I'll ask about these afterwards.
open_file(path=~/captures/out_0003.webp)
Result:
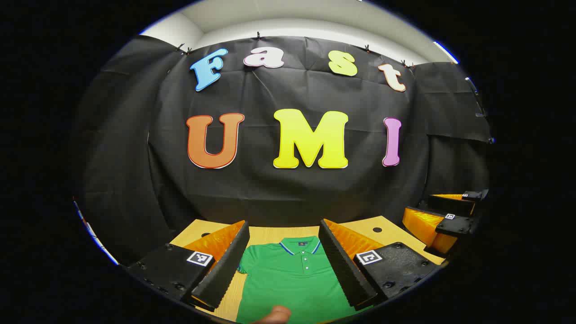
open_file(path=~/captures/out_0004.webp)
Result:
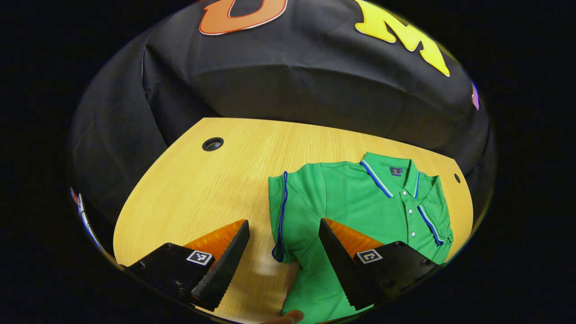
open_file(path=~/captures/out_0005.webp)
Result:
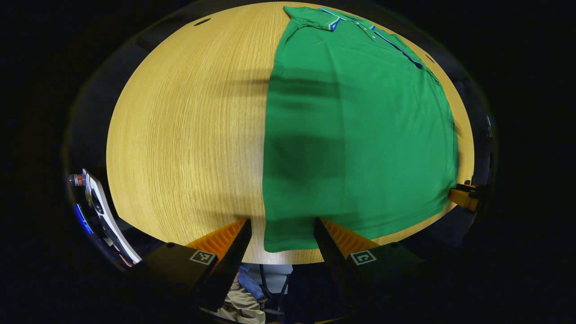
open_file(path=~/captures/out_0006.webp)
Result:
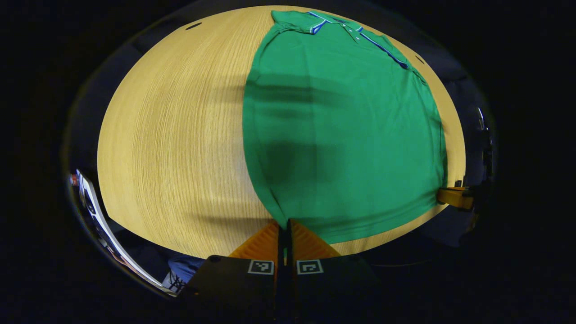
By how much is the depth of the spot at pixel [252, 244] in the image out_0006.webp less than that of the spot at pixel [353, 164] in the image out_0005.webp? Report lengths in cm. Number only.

4.6

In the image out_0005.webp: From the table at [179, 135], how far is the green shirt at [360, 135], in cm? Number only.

19.9

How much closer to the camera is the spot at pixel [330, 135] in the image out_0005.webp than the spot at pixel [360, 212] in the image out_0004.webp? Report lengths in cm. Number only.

4.8

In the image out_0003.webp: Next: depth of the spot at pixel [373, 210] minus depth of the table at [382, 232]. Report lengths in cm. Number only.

15.2

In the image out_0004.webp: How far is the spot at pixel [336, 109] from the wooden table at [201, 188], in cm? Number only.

35.5

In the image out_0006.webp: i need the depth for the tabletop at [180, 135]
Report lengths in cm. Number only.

12.6

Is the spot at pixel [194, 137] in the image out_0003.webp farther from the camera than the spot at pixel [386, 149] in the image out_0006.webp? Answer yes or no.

Yes

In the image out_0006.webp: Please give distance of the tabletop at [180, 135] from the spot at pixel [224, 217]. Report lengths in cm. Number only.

11.5

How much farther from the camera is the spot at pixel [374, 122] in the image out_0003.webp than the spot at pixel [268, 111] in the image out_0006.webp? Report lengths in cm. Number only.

50.0

